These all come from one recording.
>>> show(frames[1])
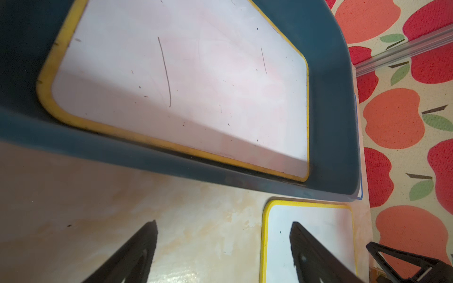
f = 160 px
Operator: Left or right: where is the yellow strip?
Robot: left
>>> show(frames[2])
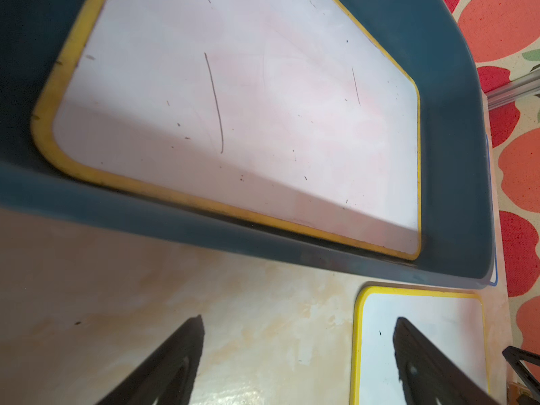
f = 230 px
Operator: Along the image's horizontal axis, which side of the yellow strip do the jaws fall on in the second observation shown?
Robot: right
